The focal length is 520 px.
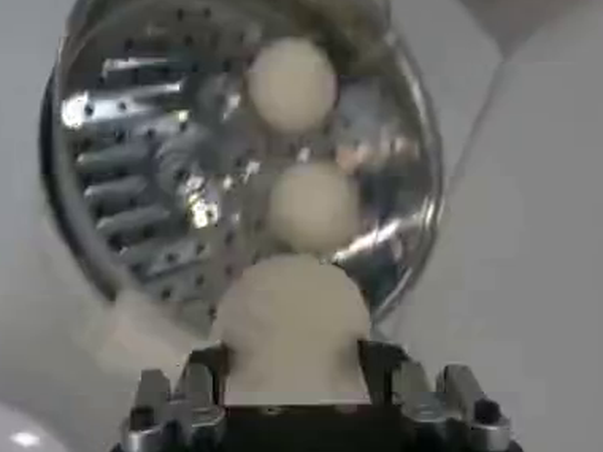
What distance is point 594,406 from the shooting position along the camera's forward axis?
15.30 inches

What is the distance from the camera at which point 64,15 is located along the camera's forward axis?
0.506 m

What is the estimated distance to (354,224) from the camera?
0.406 metres

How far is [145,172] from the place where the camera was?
1.200 ft

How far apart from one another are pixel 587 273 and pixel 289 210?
0.906 feet

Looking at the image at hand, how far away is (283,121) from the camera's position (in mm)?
409

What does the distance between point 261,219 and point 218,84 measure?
0.369 ft

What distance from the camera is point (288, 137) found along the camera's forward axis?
0.435 metres

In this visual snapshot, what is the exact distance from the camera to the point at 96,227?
0.332m

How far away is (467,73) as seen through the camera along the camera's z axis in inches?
31.54

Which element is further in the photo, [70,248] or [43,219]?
[43,219]

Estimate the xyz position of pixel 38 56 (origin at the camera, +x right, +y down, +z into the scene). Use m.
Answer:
(-0.254, -0.164, 0.484)

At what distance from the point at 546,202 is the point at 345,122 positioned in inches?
9.81

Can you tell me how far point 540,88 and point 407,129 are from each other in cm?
38.3

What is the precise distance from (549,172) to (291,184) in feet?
1.135

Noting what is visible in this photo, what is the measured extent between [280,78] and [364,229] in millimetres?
135

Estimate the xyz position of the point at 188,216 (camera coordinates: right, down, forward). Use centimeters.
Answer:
(-8.4, -0.7, 37.8)

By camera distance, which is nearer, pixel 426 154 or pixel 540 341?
pixel 426 154

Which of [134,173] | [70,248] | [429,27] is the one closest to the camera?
[70,248]

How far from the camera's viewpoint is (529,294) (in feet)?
1.644

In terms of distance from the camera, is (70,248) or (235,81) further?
(235,81)

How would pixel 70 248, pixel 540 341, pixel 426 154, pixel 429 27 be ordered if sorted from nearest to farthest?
pixel 70 248 → pixel 426 154 → pixel 540 341 → pixel 429 27

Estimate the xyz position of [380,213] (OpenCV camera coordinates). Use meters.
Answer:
(0.063, -0.010, 0.424)
